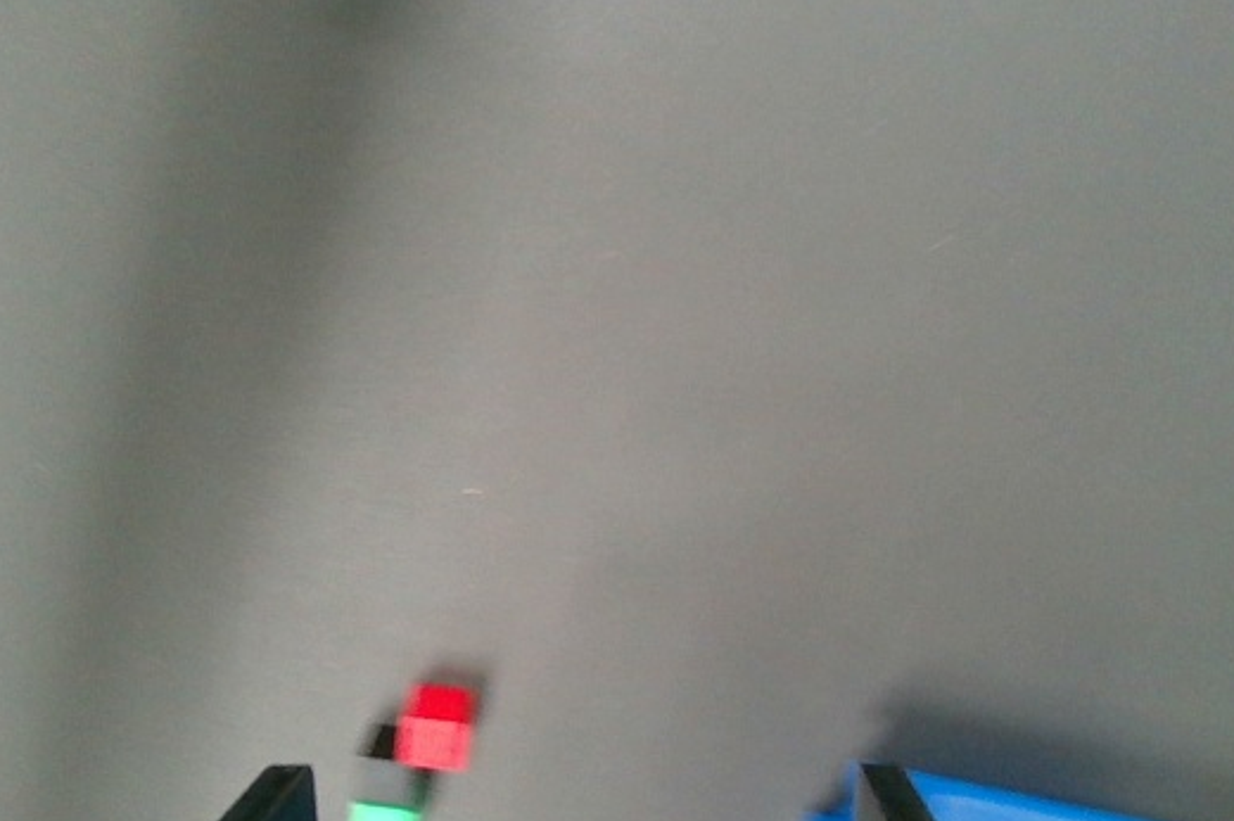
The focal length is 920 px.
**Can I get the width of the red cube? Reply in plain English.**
The red cube: about 4.4cm.

